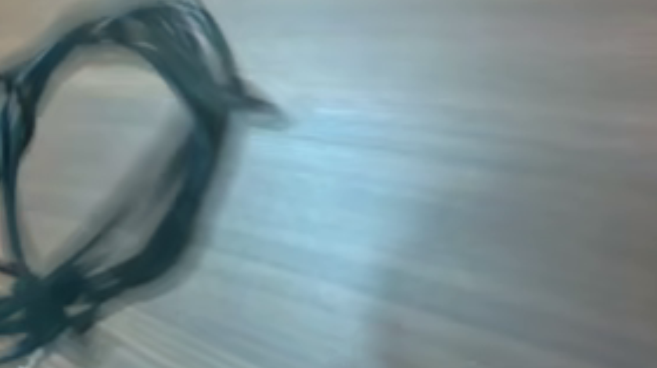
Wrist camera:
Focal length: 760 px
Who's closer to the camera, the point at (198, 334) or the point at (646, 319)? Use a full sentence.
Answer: Comparing how far the point at (198, 334) and the point at (646, 319) are from the camera, the nearer is the point at (646, 319).
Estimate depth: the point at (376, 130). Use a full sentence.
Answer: The range from the camera to the point at (376, 130) is 36.2 cm.
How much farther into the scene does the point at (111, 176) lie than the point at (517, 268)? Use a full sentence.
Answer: The point at (111, 176) is more remote from the camera than the point at (517, 268) by 13.7 cm.
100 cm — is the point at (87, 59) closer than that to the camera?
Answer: yep
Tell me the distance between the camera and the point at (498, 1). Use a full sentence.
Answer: In camera coordinates, the point at (498, 1) has a depth of 34.5 cm.
